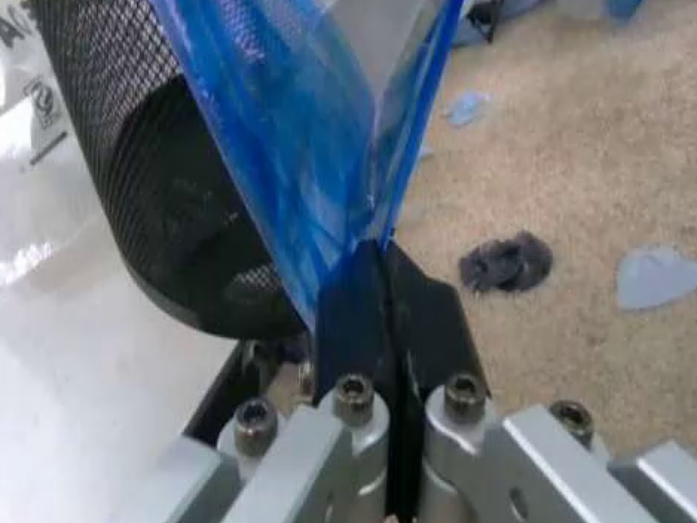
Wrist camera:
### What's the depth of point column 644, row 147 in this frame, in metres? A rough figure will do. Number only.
0.50

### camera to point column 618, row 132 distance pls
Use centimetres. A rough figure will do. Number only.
54

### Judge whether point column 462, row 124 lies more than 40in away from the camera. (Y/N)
N

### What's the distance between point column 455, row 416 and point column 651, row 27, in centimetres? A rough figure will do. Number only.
72

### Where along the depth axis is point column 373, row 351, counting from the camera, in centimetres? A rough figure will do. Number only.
10

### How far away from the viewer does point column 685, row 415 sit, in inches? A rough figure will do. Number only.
12

